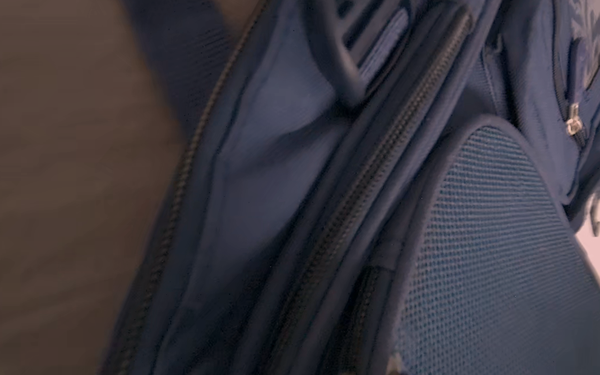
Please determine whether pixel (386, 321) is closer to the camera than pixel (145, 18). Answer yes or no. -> yes
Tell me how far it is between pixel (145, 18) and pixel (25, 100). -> 3.3 centimeters
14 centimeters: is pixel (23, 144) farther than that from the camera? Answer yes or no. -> no
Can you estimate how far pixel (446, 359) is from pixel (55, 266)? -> 11.3 centimeters
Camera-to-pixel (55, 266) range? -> 10.9 centimeters
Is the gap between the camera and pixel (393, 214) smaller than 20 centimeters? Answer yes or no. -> yes
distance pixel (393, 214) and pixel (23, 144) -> 9.0 centimeters
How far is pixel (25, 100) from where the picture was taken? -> 10.2 centimeters
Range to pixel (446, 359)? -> 11.9 centimeters
